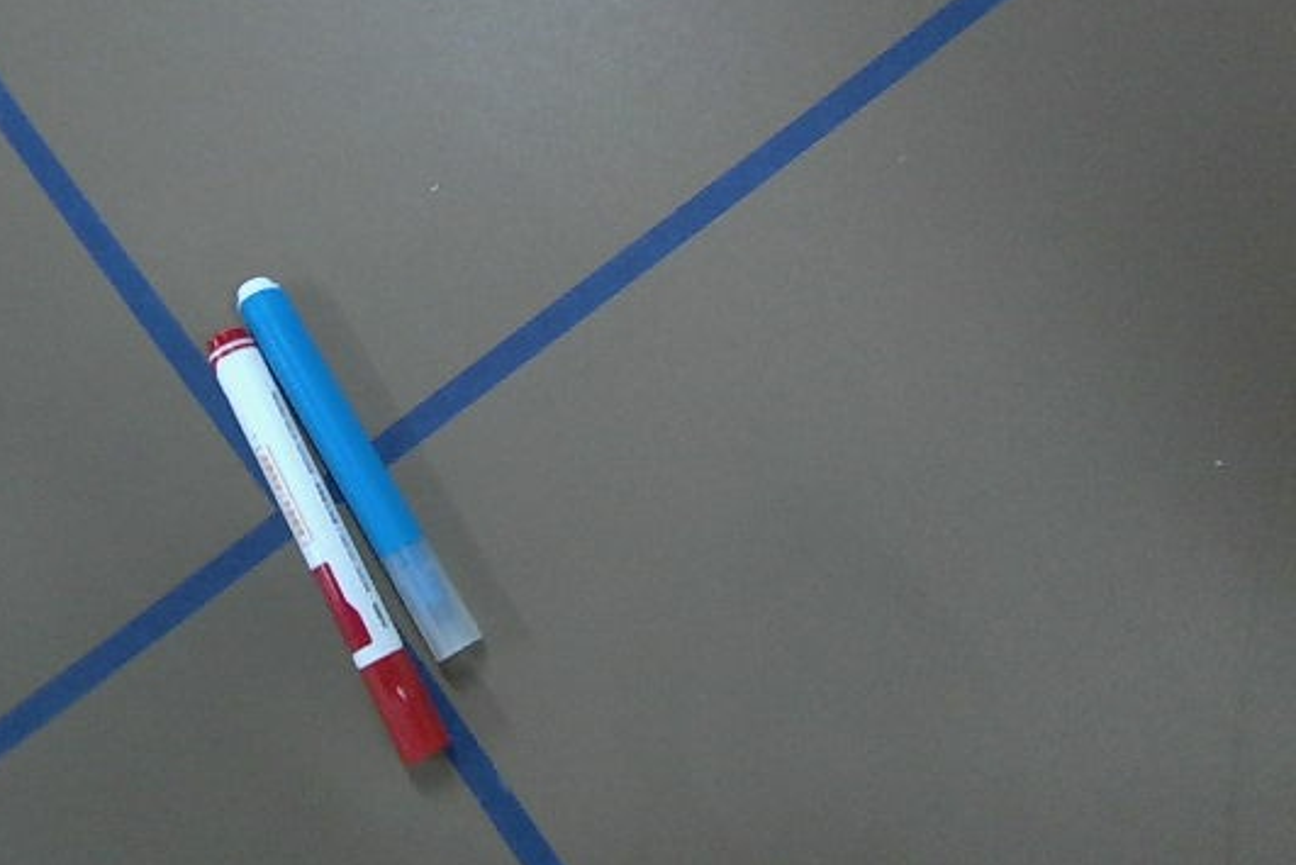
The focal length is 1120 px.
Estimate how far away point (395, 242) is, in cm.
36.3
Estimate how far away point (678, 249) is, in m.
0.353
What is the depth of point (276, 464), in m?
0.340
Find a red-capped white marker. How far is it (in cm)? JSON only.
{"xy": [298, 486], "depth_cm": 33.9}
